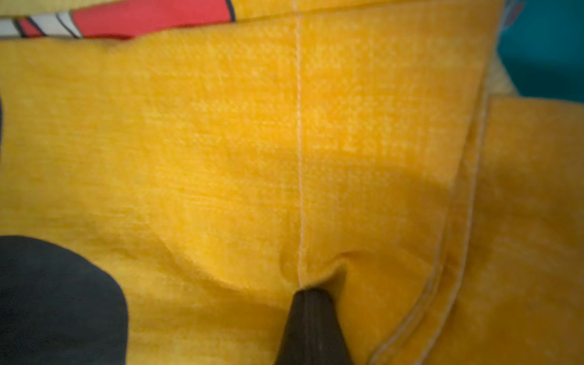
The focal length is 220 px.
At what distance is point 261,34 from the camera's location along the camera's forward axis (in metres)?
0.067

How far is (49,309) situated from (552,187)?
191 millimetres

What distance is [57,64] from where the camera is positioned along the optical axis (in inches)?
3.18

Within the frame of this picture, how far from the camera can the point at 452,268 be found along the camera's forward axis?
0.253 ft

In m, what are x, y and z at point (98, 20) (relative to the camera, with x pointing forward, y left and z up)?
(0.077, 0.067, 0.052)

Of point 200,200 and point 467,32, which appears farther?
point 200,200

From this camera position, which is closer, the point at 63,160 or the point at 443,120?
the point at 443,120

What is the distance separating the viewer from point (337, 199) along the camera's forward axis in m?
0.078

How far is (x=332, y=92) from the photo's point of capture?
6.8 cm

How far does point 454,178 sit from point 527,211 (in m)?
0.026

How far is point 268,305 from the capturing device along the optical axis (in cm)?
9.1

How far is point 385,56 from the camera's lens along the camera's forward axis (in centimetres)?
6.3

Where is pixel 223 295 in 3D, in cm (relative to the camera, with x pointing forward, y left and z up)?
(9.5, 2.9, -4.4)

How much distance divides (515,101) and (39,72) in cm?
16.2

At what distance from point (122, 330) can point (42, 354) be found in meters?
0.031

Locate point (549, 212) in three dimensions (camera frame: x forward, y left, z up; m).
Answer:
(0.070, -0.081, -0.009)

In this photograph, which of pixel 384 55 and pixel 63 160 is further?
pixel 63 160

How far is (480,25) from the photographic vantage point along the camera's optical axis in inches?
2.39

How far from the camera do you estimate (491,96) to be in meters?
0.068

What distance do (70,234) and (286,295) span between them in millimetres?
91

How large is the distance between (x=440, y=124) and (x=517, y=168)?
0.029 metres
